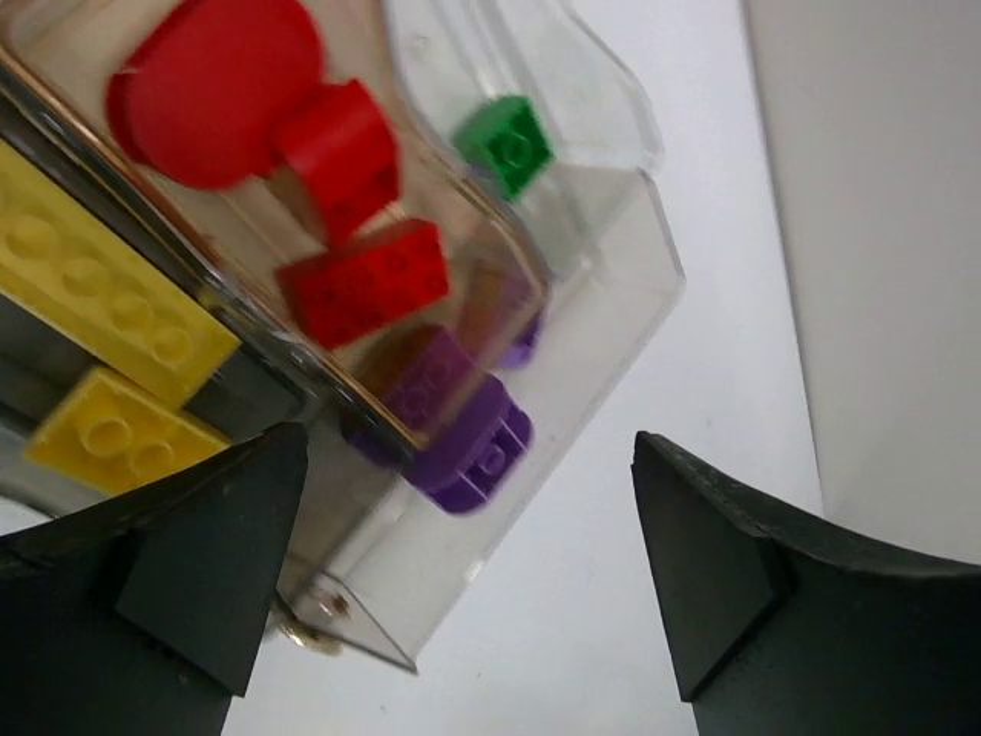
Would the red lego seen at [339, 144] have to shift to the right or to the left to be centred horizontally in the shot?
(A) left (B) right
Answer: B
In terms of the image's left and right, which way does the square green one-stud lego seen at [501, 141] go to reach the red lego seen at [339, 144]?
(A) right (B) left
Answer: B
If the gripper travels 4 cm the way it's pointing, do its fingertips stop short of the point level with the red lego seen at [339, 144]?
(A) No (B) Yes
Answer: B
